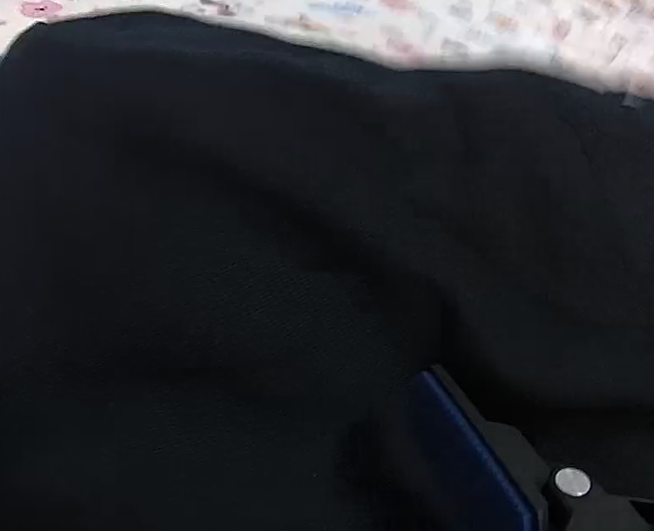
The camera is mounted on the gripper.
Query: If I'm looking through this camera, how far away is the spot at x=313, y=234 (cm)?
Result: About 13.2 centimetres.
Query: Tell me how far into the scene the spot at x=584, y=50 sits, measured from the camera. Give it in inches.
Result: About 18.9 inches.
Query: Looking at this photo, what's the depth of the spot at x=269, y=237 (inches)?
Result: About 5.1 inches.
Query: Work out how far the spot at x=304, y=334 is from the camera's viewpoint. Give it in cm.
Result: About 12.3 centimetres.
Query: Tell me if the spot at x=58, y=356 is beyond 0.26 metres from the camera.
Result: No.
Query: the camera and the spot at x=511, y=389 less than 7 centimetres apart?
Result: No.
